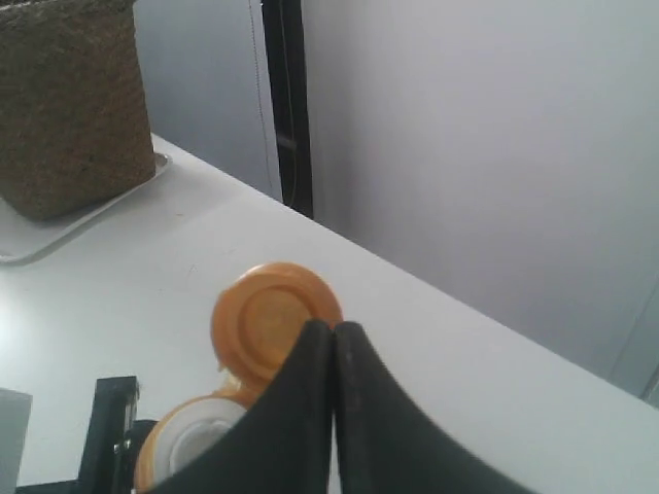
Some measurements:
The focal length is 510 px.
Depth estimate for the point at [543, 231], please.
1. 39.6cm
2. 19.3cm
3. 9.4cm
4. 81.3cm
4.
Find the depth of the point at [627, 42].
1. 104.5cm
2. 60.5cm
2.
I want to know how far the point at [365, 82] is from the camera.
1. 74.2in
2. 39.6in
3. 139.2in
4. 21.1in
2.
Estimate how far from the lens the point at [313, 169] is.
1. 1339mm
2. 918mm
1.
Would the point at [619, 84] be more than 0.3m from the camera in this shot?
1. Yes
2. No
1.
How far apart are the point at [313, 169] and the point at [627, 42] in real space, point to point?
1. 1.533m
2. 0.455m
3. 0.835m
3.
